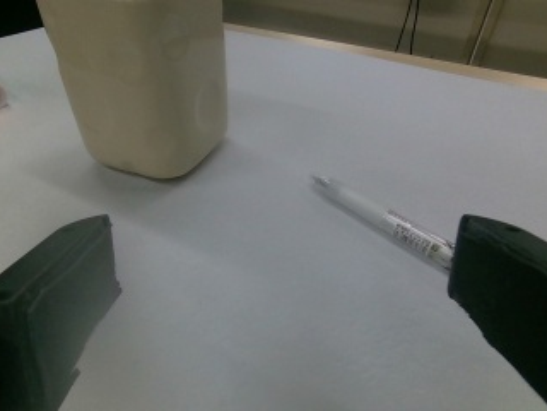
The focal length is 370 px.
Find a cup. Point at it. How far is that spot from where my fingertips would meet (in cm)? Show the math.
Where the fingertips would meet: at (276, 226), depth ≈ 11.2 cm
Cup: at (137, 81), depth ≈ 18.6 cm
Ahead = object depth - fingertip depth = 18.6 - 11.2 = 7.4 cm
Right of the fingertips ≈ -6.4 cm
Down from the fingertips ≈ -6.8 cm
Distance = sqrt(ahead^2 + right^2 + down^2) = sqrt(7.4^2 + (-6.4)^2 + (-6.8)^2) = 11.9 cm
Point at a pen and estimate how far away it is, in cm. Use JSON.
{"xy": [387, 221], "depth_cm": 19.5}
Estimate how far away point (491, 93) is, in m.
0.329
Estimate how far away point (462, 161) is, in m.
0.248
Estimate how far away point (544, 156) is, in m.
0.250
